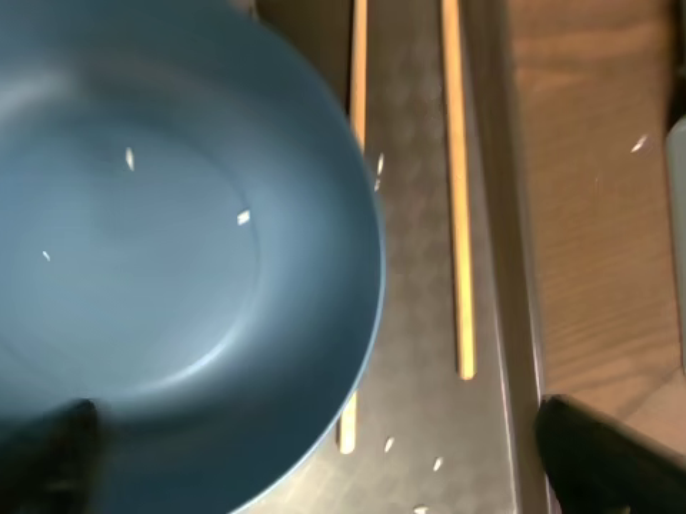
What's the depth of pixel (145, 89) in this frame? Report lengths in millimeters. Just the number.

176

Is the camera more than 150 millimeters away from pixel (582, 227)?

yes

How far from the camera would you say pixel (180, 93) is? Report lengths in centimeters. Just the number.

17.6

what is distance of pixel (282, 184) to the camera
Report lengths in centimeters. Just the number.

19.4

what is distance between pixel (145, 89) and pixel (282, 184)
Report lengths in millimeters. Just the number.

65

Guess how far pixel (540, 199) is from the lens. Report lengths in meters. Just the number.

0.250

